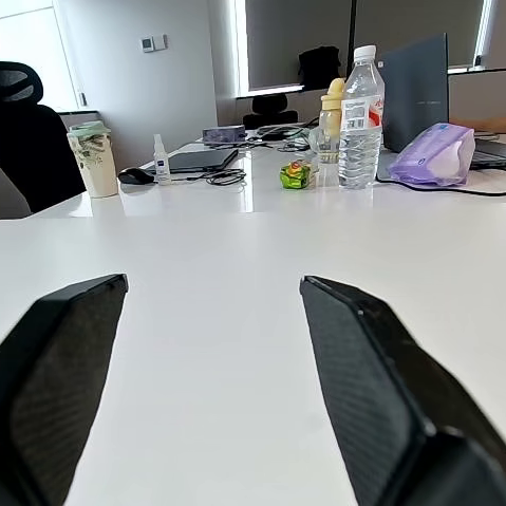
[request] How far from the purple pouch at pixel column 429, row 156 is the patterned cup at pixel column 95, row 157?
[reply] 25.5 in.
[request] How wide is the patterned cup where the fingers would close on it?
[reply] 2.9 in.
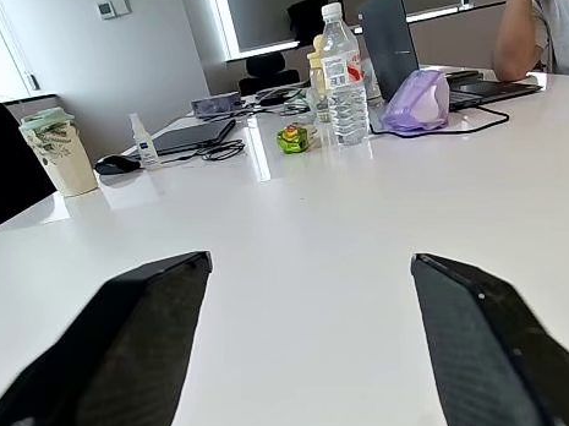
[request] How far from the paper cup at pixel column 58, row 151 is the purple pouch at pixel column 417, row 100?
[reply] 25.4 in.
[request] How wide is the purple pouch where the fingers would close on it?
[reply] 4.3 in.
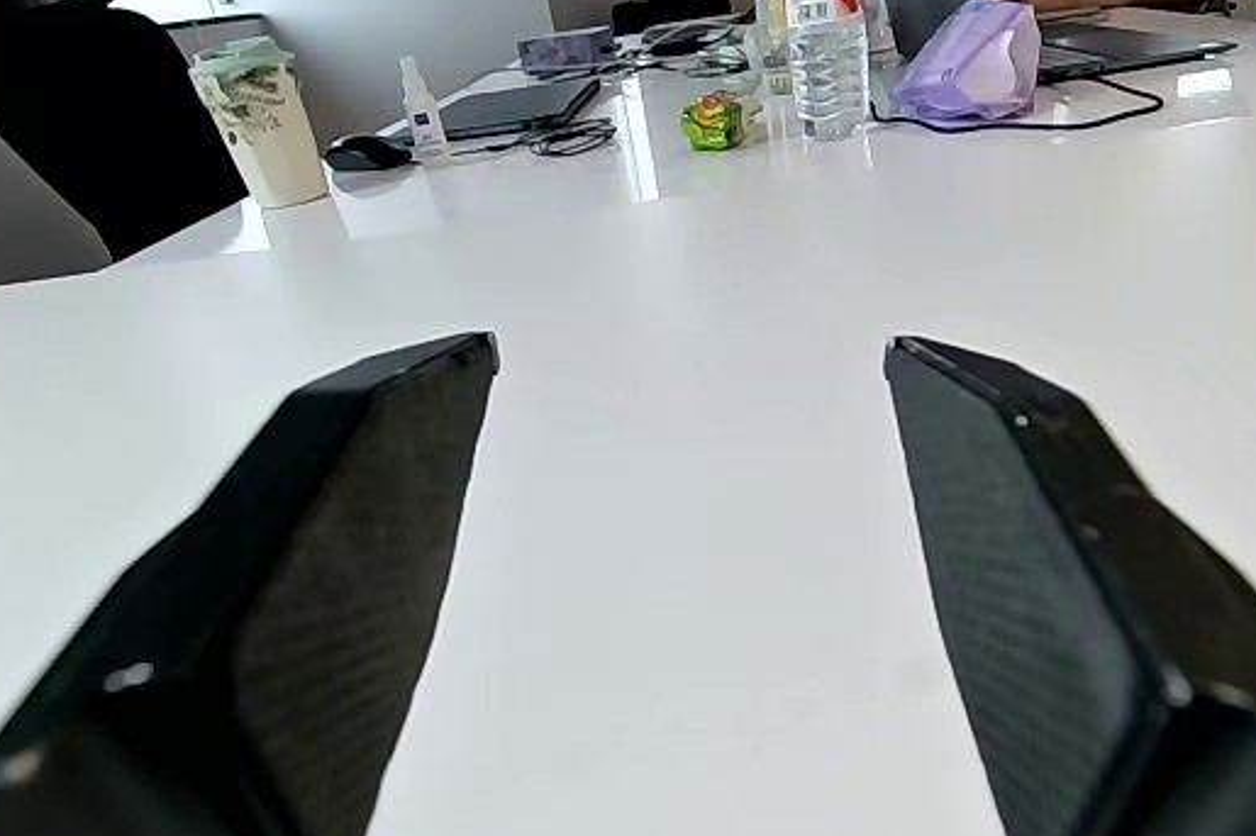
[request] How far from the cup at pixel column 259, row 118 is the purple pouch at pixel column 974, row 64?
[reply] 25.6 in.
